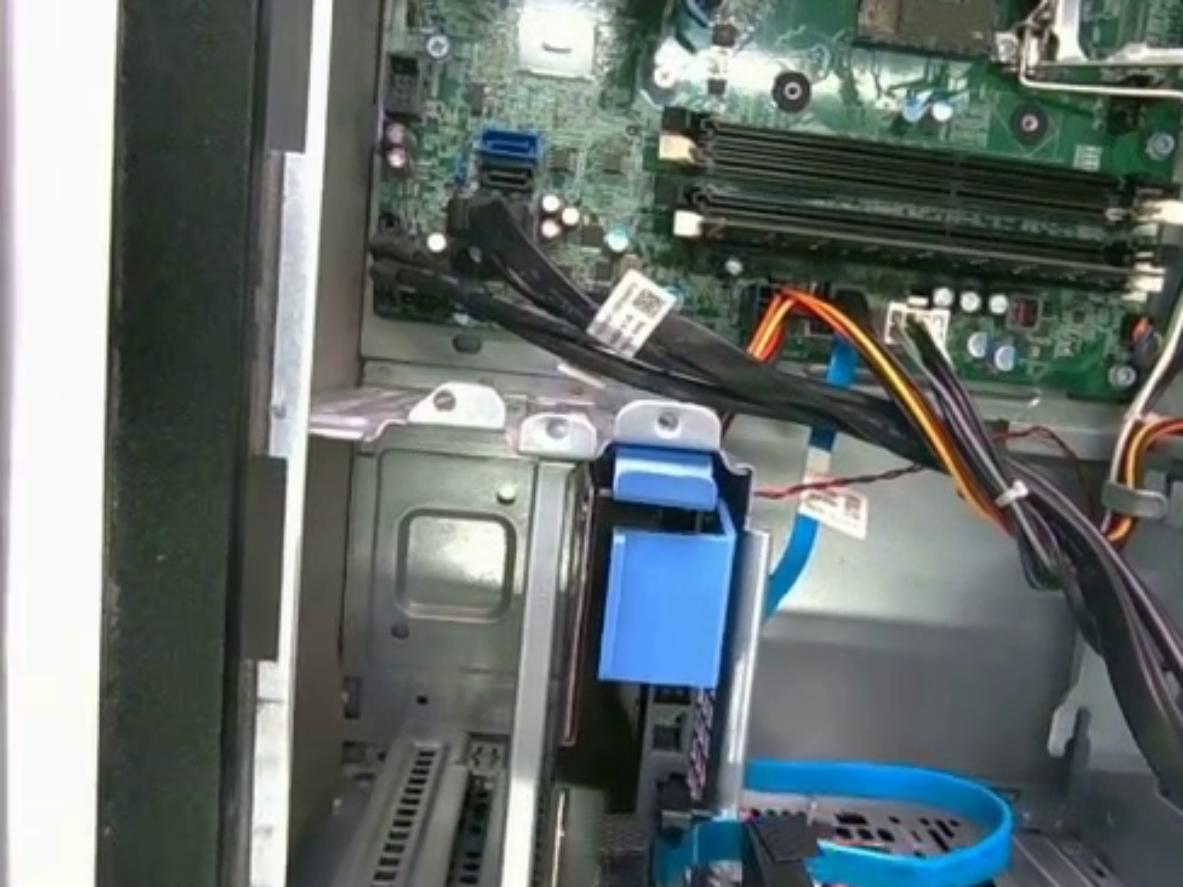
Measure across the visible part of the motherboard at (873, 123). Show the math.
True span ≈ 24.3 cm
Edges: (385, 57), (1173, 164)
Apparent span = √((1173 - 385)² + (164 - 57)²) = 795 px
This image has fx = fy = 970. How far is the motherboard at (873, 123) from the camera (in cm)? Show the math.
Distance from the camera = focal length · true span / apparent span = 970 · 24.3 / 795 = 29.6 cm
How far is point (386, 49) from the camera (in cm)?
27.7
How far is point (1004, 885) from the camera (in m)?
0.293
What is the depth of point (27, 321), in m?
0.133
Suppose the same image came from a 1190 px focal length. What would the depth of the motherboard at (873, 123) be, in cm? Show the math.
Distance from the camera = focal length · true span / apparent span = 1190 · 24.3 / 795 = 36.4 cm
